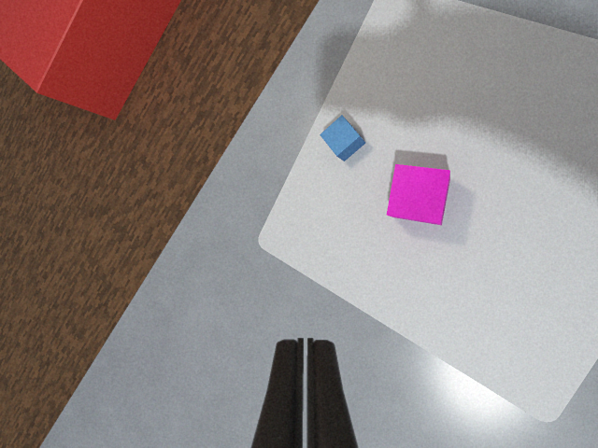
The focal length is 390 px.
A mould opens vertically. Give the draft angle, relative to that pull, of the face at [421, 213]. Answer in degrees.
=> 90°
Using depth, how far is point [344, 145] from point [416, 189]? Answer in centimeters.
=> 10.3 cm
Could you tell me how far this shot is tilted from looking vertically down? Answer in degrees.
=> 22°
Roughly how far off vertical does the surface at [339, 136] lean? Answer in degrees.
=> 90°
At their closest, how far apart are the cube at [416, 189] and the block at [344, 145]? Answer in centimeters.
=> 5.8 cm
